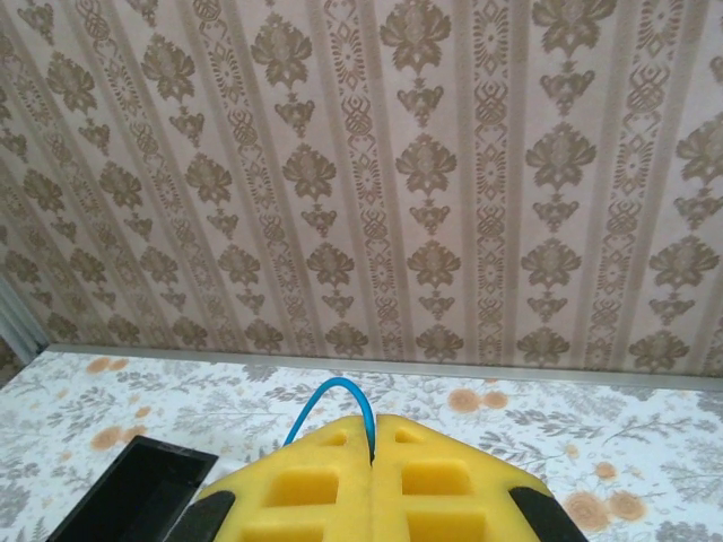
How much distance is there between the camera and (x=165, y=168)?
57.9 centimetres

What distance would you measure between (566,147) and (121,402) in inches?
27.66

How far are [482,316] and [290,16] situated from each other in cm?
42.7

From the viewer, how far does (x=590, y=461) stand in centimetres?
48.5

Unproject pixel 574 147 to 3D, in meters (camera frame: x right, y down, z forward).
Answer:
(0.217, -0.127, 0.453)

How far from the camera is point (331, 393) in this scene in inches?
24.57

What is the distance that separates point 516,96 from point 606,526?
0.434 m

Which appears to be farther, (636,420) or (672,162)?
(636,420)

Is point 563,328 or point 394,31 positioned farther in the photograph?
point 563,328

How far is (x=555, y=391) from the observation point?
1.867 feet

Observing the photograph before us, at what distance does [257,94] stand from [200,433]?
1.462 ft

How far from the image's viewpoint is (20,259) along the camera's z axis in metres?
0.746

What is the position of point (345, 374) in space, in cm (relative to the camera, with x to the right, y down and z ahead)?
(-2.9, 15.4, 65.5)

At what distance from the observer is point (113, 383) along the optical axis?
70.8cm

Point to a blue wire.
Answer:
(367, 413)

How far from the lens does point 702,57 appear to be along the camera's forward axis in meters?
0.387

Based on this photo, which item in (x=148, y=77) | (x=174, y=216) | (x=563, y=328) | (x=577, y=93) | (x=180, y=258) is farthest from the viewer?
(x=180, y=258)

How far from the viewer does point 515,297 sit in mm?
572
